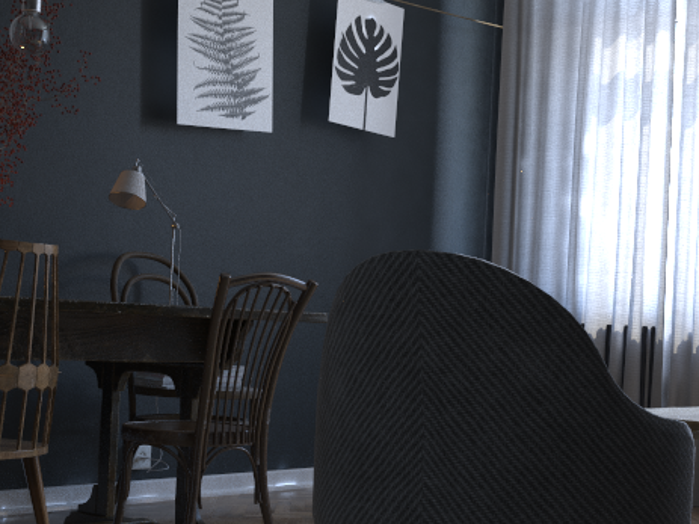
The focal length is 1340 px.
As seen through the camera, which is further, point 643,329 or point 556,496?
point 643,329

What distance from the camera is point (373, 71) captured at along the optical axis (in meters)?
5.79

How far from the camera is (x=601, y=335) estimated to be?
581 cm

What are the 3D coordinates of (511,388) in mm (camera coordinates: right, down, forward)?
(231, 182, 1900)

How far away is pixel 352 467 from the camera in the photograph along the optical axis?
2.04 meters

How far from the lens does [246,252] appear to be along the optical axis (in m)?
5.43

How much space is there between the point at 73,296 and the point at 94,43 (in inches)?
35.5

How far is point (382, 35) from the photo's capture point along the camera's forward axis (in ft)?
19.1

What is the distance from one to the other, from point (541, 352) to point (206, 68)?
3469 millimetres

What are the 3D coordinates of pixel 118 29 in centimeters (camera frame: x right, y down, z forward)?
(-82, -84, 500)

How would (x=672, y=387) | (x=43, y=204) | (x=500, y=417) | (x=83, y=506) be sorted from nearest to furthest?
(x=500, y=417)
(x=83, y=506)
(x=43, y=204)
(x=672, y=387)

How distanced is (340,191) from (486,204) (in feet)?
3.29

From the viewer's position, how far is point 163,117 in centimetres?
514

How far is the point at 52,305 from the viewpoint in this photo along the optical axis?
3.22 metres

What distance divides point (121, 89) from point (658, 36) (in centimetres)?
230

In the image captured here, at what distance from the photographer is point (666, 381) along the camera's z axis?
555 centimetres

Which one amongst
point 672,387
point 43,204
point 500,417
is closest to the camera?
point 500,417

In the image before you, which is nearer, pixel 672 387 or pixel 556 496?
pixel 556 496

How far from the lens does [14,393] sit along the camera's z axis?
4694 millimetres

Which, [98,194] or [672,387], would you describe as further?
[672,387]

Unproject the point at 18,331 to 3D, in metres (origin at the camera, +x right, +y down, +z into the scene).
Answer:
(-0.84, 0.18, 3.56)

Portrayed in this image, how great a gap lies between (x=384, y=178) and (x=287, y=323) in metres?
2.48

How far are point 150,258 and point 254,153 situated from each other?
72 cm
